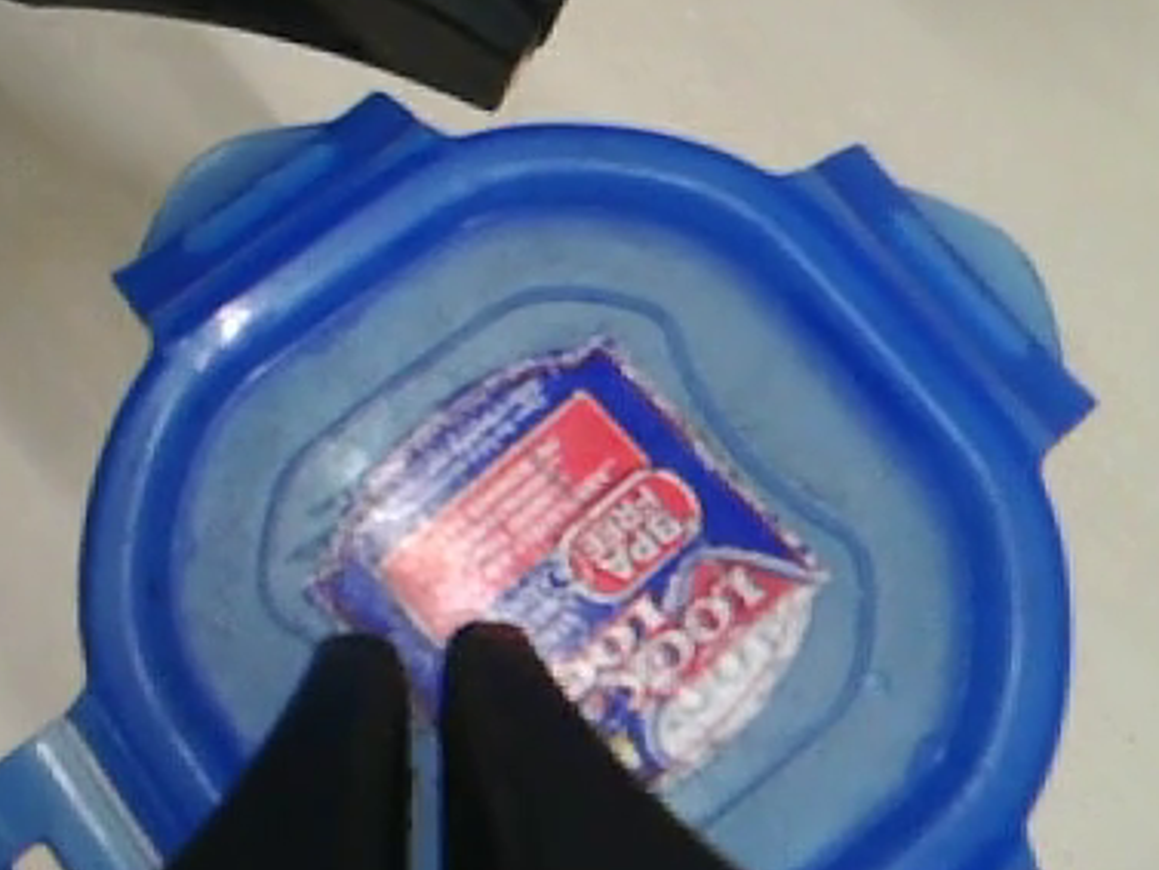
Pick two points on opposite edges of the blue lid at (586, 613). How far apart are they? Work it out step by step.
Actual size ≈ 8.4 cm
Opposite edges: (82, 559), (1072, 665)
Apparent size = √((1072 - 82)² + (665 - 559)²) = 996 px
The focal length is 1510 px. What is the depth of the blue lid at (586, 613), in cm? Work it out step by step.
Depth = focal length · actual size / apparent size = 1510 · 8.4 / 996 = 12.7 cm
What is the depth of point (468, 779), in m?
0.09
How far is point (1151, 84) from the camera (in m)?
0.32
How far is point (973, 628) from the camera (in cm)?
12.9
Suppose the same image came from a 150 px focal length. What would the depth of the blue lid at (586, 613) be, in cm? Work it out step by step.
Depth = focal length · actual size / apparent size = 150 · 8.4 / 996 = 1.3 cm
